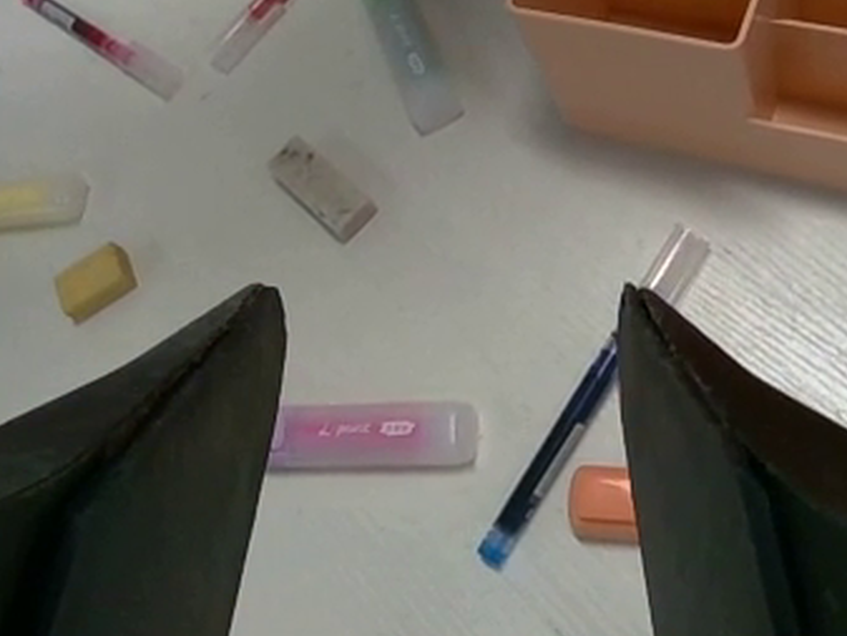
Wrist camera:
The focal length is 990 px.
fingertips to the blue pen along approach axis ... 0.073 m
the purple highlighter depth along approach from the jaw tips ... 0.083 m
L/R offset from the fingertips to the purple highlighter ... 0.039 m to the left
required lateral move for the blue pen ... Right
